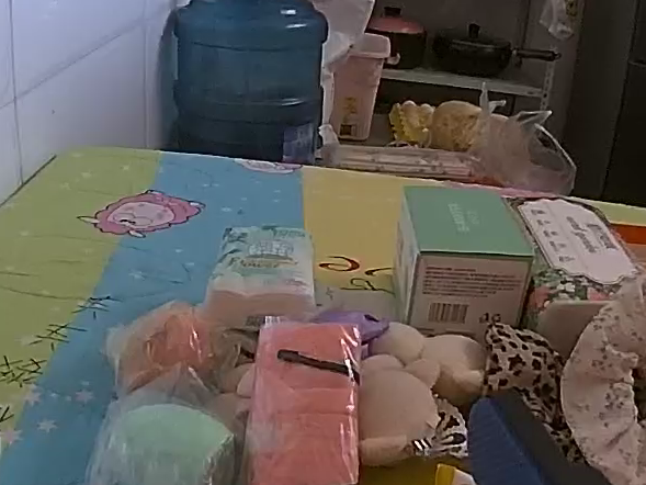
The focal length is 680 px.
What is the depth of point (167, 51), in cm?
111.2
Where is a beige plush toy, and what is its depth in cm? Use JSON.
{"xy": [408, 381], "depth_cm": 28.0}
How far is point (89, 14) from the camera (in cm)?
71.8
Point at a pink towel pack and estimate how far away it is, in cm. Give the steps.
Position in the image: (301, 441)
Edge pixels: (246, 429), (358, 436)
Size in pixels = √((358 - 246)² + (436 - 429)²) = 112 px
Physical size ≈ 4.5 cm
Depth = focal length × physical size / size in pixels = 680 × 4.5 / 112 = 27.3 cm
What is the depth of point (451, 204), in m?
0.386
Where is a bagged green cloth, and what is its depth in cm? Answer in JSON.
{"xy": [158, 452], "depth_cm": 24.5}
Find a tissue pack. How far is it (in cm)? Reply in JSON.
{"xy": [264, 268], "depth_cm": 34.1}
